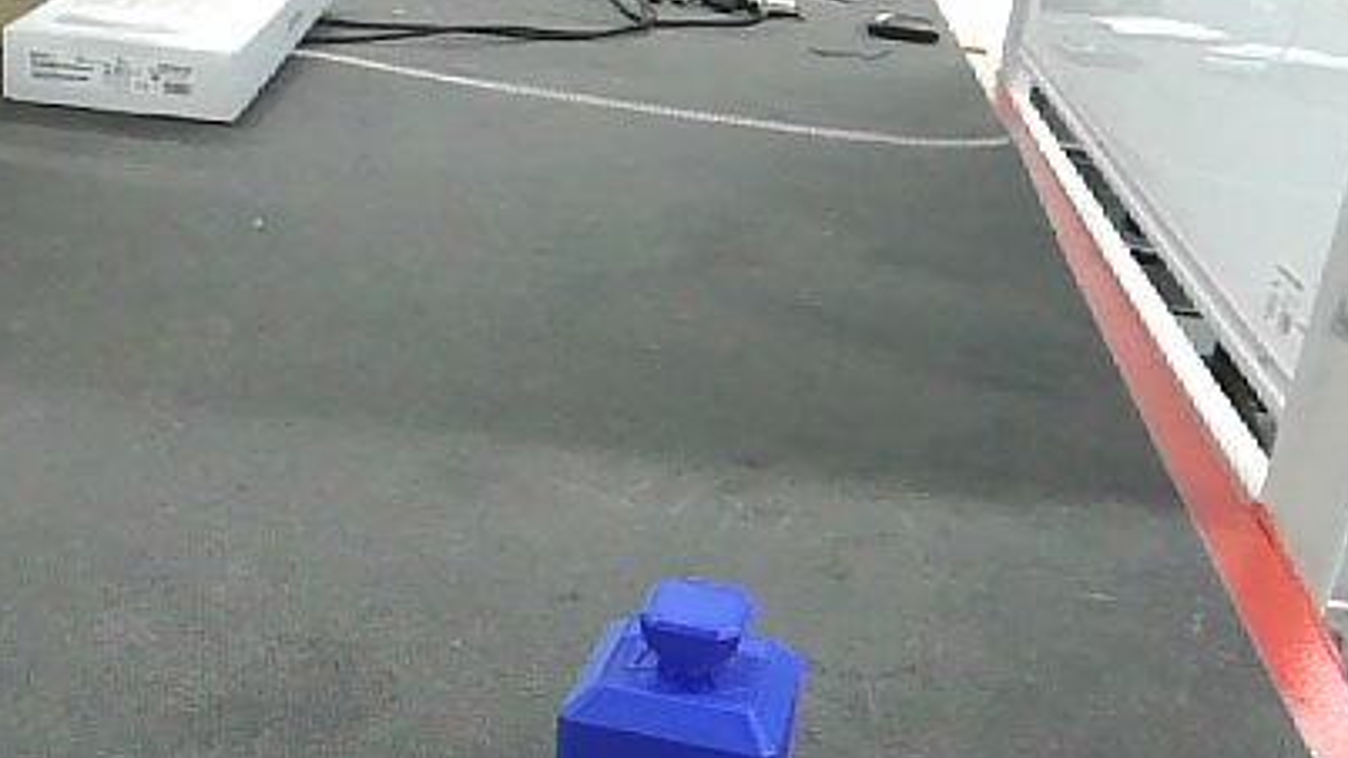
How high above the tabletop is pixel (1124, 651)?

Its height is 0.0 cm.

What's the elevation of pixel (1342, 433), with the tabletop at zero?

It's 3.6 cm up.

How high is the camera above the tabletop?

The camera is at 24.1 cm.

